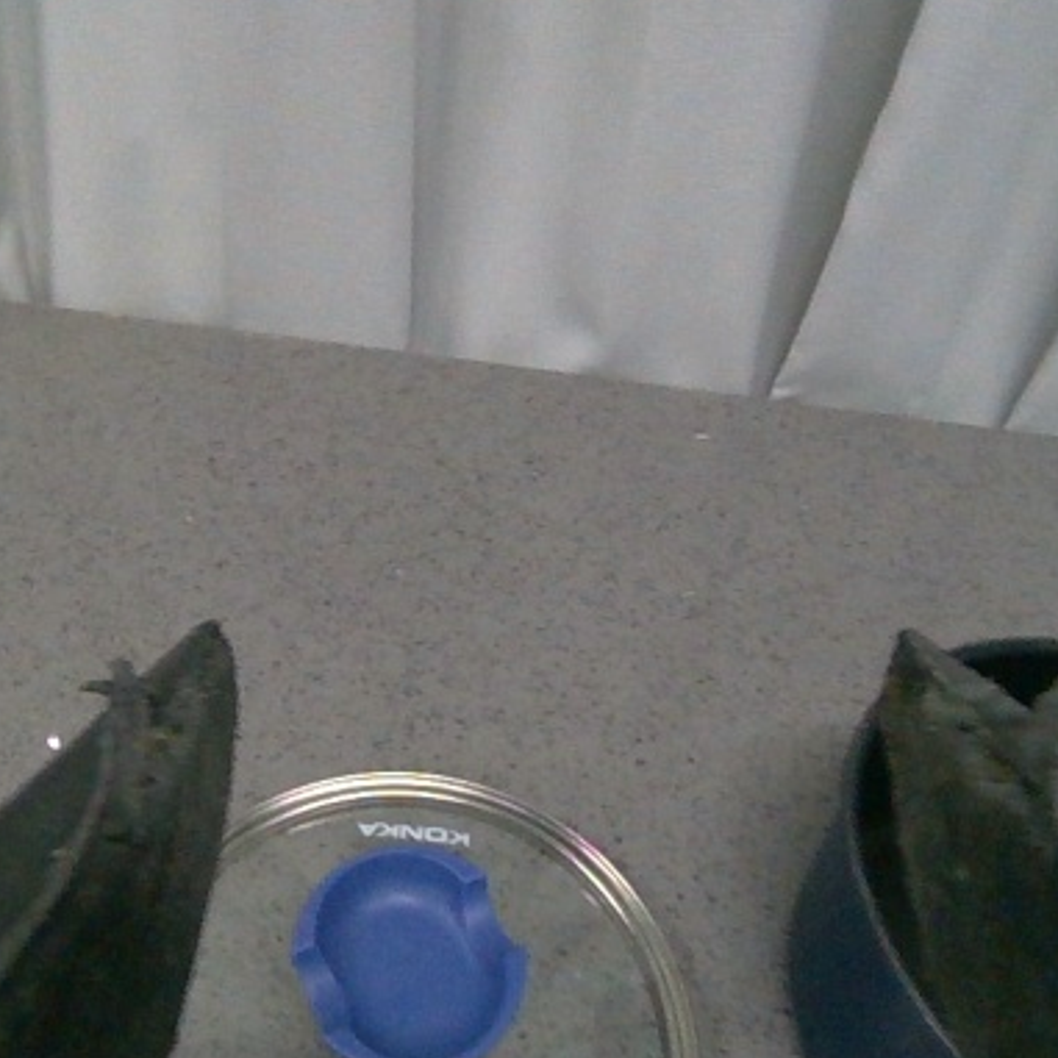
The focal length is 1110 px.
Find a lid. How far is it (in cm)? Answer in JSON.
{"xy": [595, 1031], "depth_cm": 32.0}
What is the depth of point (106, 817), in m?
0.07
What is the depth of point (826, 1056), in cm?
30.3
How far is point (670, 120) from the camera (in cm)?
50.1
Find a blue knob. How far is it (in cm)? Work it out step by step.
Position in the image: (404, 959)
Endpoints: (314, 1012), (495, 921)
Size in pixels = √((495 − 314)² + (1012 − 921)²) = 203 px
Physical size ≈ 5.2 cm
Depth = focal length × physical size / size in pixels = 1110 × 5.2 / 203 = 28.4 cm
